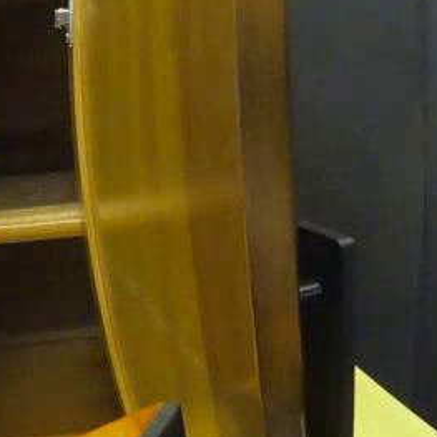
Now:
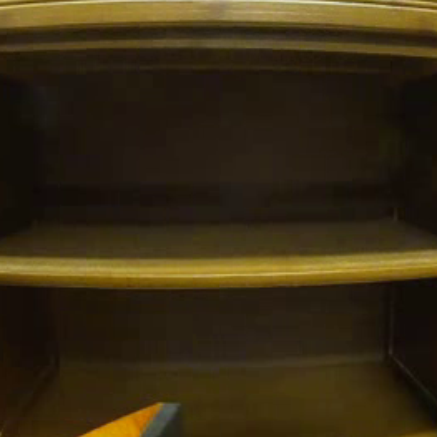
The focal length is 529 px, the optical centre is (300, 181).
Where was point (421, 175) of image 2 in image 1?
hidden
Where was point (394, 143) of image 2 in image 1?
hidden
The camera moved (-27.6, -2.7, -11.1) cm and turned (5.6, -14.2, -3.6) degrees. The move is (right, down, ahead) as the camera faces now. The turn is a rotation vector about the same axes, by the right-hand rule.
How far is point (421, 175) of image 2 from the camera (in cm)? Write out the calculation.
Match in image 1: hidden, so can't triangulate
Depth ≈ 74.1 cm
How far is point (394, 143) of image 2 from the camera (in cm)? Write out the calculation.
Match in image 1: hidden, so can't triangulate
Depth ≈ 85.3 cm
